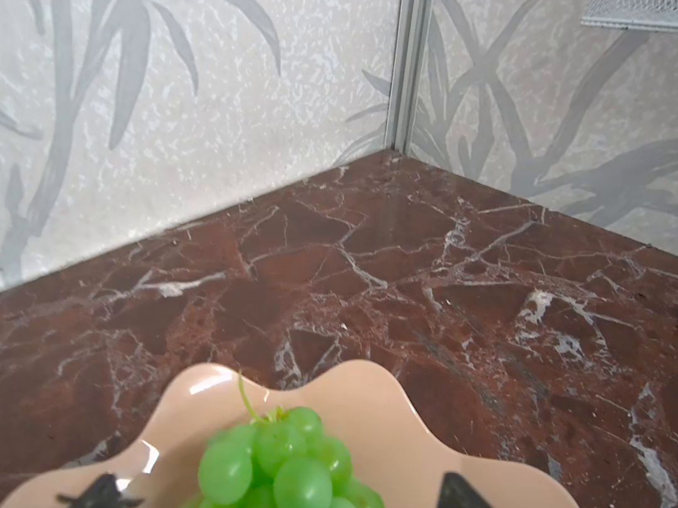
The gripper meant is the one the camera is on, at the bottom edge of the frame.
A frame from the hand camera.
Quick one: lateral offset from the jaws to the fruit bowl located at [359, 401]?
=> 0.046 meters to the right or so.
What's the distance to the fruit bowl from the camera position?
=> Somewhere near 0.231 meters.
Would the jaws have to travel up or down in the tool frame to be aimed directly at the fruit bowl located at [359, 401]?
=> The gripper should go down.
